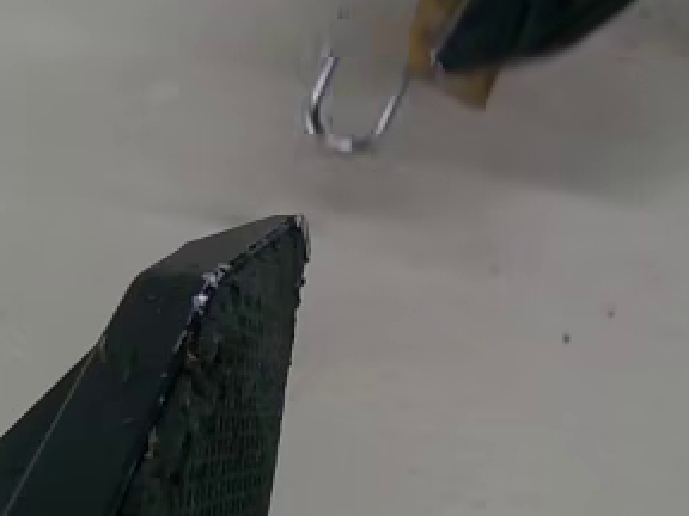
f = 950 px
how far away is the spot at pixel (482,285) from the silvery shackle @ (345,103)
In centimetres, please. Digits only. 5.7
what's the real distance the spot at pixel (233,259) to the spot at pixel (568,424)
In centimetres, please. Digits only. 10.8
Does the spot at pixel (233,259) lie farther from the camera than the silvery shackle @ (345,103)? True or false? False.
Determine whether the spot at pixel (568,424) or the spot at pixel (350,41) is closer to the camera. spot at pixel (568,424)
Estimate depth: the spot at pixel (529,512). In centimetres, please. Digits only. 16.4
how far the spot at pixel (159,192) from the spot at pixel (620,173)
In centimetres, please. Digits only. 10.1
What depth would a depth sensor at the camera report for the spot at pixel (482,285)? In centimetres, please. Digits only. 19.2
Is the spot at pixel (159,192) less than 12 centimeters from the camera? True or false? False.
